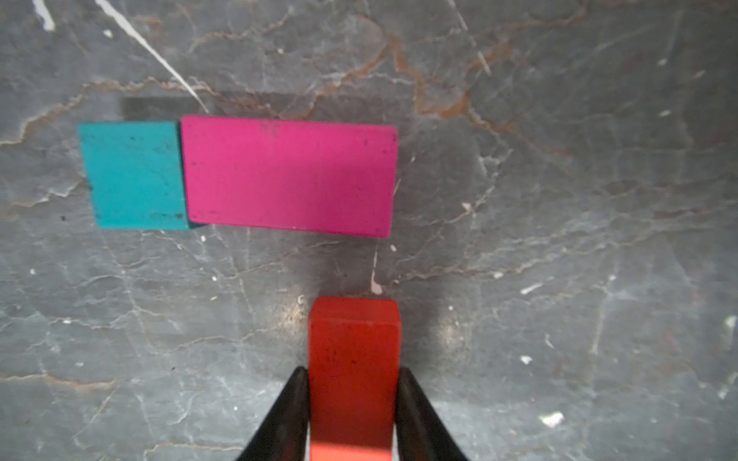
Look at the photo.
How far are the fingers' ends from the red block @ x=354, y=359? 0.021 m
